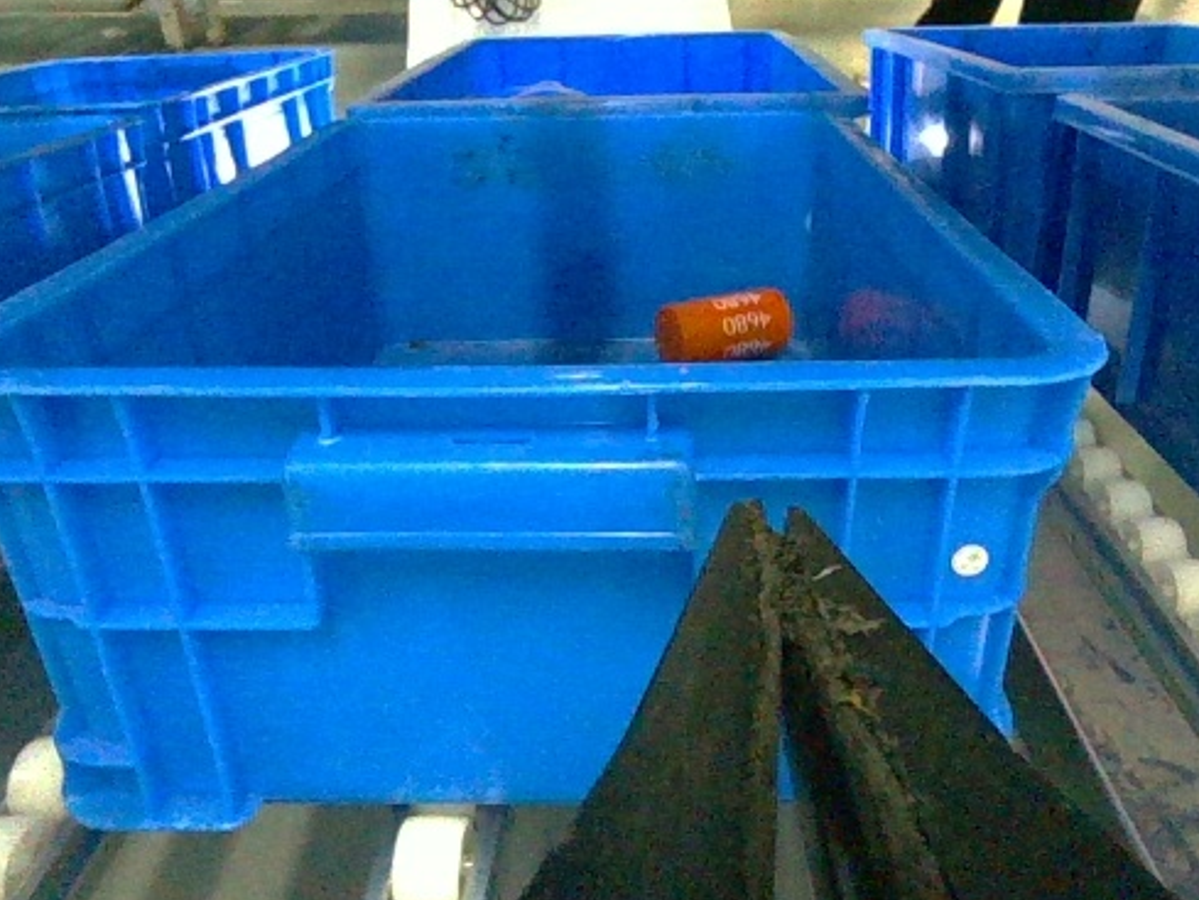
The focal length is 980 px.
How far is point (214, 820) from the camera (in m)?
0.310
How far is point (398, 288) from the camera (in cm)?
68.0
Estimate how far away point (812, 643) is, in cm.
7.7
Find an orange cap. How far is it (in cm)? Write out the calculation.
Position in the image: (749, 324)
Opposite edges: (655, 329), (792, 322)
Size in pixels = √((792 - 655)² + (329 - 322)²) = 137 px
Physical size ≈ 8.7 cm
Depth = focal length · physical size / size in pixels = 980 · 8.7 / 137 = 62.2 cm
